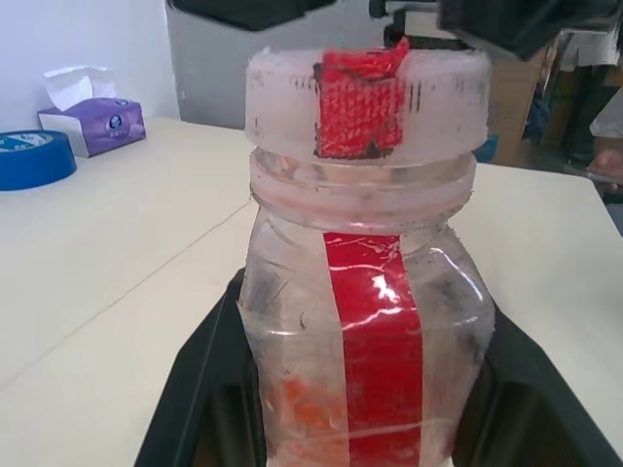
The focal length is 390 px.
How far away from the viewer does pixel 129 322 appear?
268 millimetres

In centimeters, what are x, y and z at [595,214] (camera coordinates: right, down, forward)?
(30.9, -2.2, 41.8)

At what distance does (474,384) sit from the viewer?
6.4 cm

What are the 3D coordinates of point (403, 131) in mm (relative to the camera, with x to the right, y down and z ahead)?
(13, -15, 57)

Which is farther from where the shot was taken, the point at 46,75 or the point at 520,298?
the point at 46,75

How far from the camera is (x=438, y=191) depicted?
2.37 inches

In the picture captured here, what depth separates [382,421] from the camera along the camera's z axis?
0.203ft

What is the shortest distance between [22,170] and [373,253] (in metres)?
0.537

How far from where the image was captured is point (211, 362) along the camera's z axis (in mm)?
62

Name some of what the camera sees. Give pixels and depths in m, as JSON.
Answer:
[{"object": "red-and-white cap", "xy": [369, 96], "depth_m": 0.056}]

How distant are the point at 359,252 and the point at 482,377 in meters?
0.029

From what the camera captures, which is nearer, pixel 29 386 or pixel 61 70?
pixel 29 386

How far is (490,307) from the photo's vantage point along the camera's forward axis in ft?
0.209

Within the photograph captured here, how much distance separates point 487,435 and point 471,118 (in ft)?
0.169

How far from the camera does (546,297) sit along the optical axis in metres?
0.294

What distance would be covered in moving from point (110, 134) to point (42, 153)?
0.433ft

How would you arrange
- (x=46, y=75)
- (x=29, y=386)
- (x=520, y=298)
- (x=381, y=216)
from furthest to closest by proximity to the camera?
1. (x=46, y=75)
2. (x=520, y=298)
3. (x=29, y=386)
4. (x=381, y=216)

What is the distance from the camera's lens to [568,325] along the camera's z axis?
268mm
